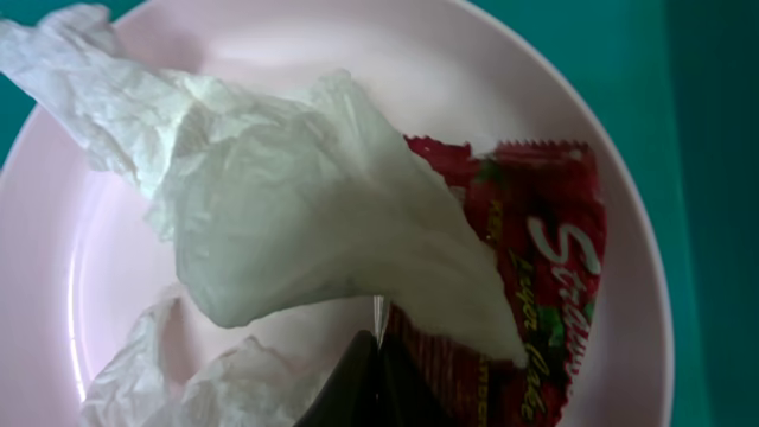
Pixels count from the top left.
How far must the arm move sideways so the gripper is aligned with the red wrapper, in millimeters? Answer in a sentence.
The lateral move that lines the hand up with the red wrapper is 33 mm to the right.
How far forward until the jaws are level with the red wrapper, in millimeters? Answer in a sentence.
Projected onto the approach axis, the distance from the fingertips to the red wrapper comes to 7 mm.
